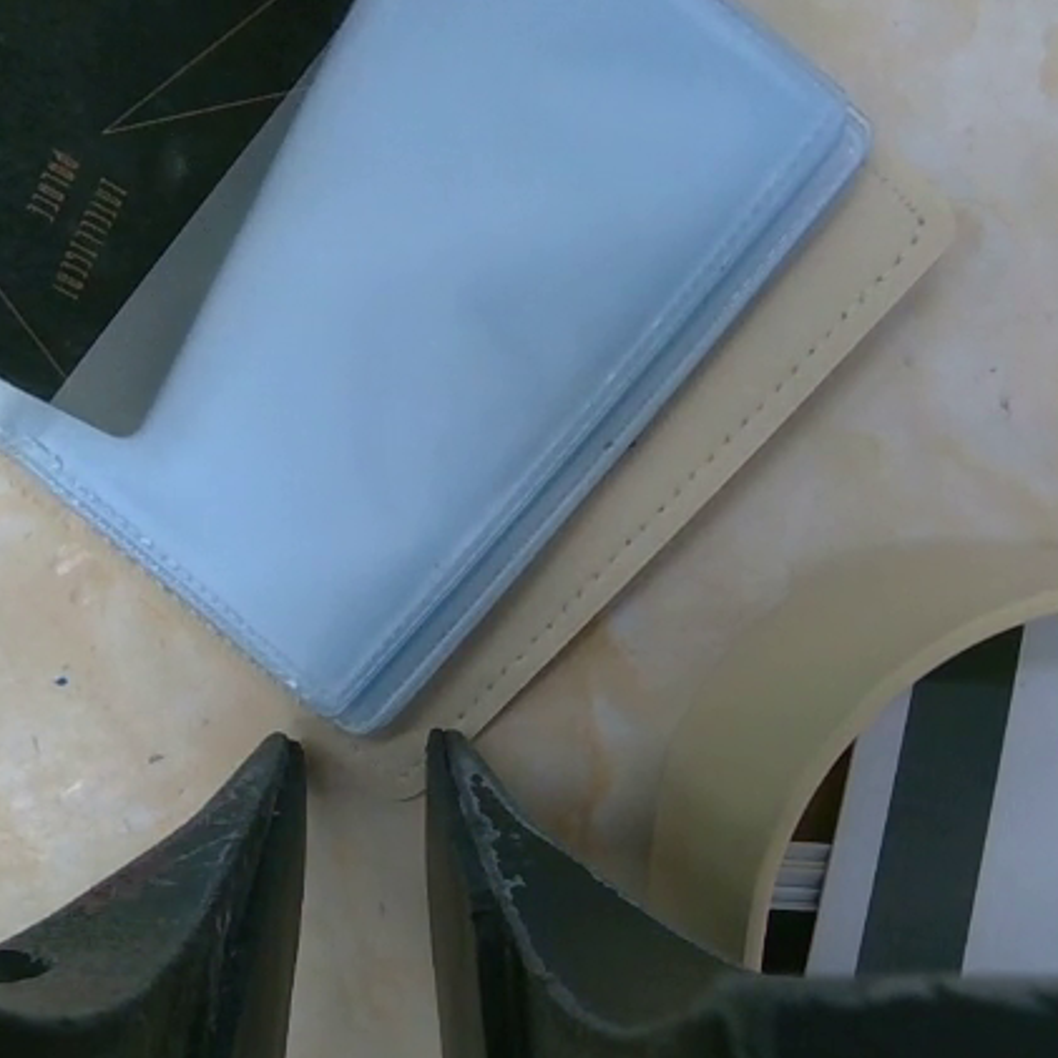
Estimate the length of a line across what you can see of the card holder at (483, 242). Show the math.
Physical size ≈ 5.8 cm
Edge pixels: (262, 136), (627, 447)
Size in the image = √((627 − 262)² + (447 − 136)²) = 480 px
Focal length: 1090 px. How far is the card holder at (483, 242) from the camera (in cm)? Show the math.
Depth = focal length × physical size ÷ size in the image = 1090 × 5.8 ÷ 480 = 13.2 cm
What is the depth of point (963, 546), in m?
0.148
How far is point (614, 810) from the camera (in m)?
0.156
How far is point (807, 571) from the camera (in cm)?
14.9
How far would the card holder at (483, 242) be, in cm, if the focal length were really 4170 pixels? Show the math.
Depth = focal length × physical size ÷ size in the image = 4170 × 5.8 ÷ 480 = 50.4 cm
